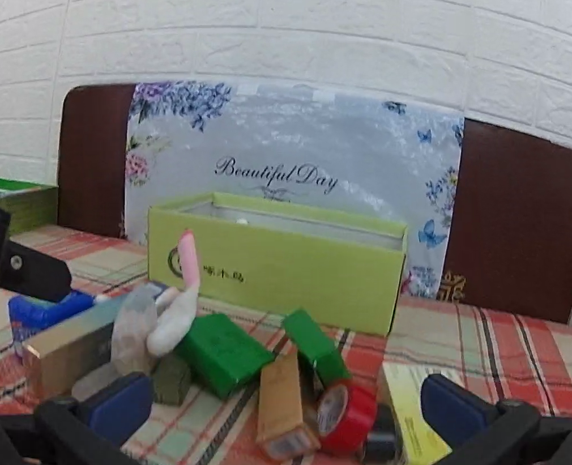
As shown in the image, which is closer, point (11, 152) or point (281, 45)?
point (281, 45)

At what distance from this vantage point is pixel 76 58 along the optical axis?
0.650m

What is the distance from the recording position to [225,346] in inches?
11.57

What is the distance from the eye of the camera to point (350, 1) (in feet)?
1.716

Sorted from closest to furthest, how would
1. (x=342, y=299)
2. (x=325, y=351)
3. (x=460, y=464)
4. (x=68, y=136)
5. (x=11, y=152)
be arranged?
1. (x=460, y=464)
2. (x=325, y=351)
3. (x=342, y=299)
4. (x=68, y=136)
5. (x=11, y=152)

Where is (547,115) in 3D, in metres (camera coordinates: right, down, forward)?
(0.354, -0.168, 0.478)

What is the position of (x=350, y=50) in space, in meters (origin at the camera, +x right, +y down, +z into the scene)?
(0.087, -0.252, 0.537)

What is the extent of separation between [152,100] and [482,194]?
19.21 inches

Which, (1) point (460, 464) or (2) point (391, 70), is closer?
(1) point (460, 464)

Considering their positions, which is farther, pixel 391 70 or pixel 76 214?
pixel 76 214

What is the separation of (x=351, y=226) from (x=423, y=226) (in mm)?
95

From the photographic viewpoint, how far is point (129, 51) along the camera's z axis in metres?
0.620

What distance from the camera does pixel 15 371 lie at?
0.263 metres

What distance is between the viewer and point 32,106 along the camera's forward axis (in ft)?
2.269

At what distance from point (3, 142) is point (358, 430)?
0.870 metres

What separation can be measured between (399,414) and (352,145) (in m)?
0.367

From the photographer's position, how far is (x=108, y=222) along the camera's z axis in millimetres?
654

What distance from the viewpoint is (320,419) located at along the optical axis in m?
0.243

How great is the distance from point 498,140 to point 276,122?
11.56 inches

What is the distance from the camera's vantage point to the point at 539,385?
1.067 feet

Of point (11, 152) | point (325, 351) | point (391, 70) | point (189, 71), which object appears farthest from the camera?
point (11, 152)

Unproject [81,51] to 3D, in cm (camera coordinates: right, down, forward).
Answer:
(-36.4, -33.5, 64.5)

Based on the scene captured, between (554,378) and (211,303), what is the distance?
0.363 metres
